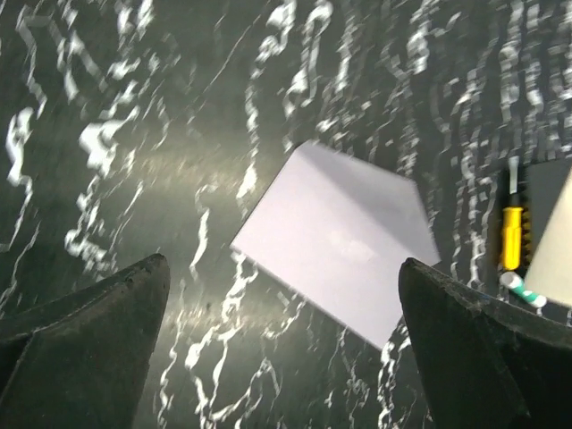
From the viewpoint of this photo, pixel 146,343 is 126 mm away.
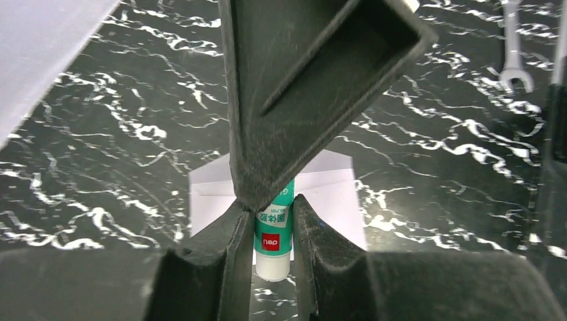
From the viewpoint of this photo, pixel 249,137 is 100 mm away.
